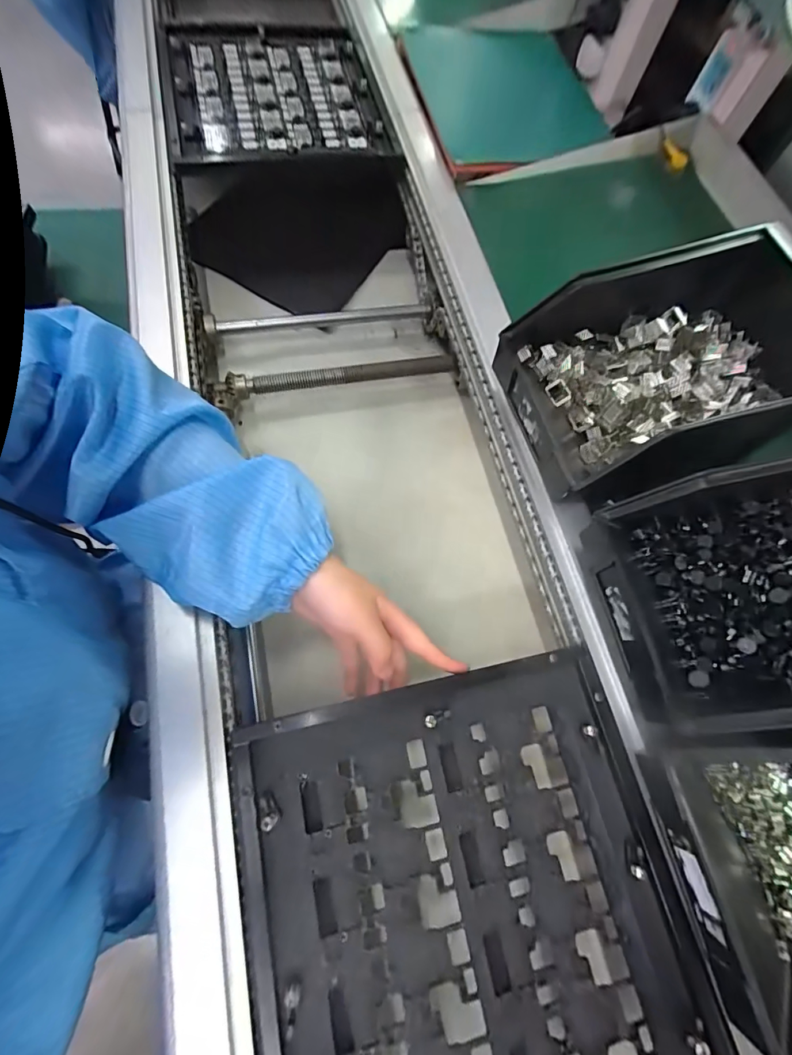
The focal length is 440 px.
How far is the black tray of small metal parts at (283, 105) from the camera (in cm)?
55.5
